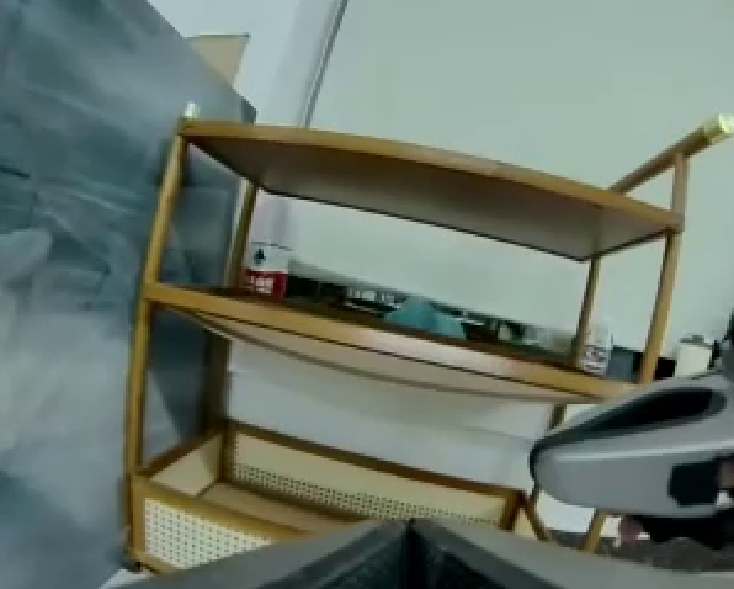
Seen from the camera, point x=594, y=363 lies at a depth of 757 millimetres.
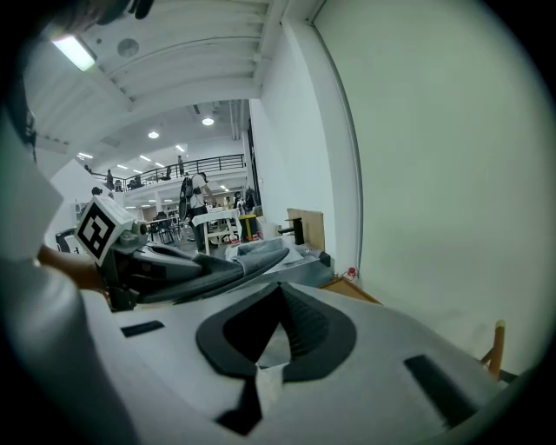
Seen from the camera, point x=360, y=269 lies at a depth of 643 millimetres.
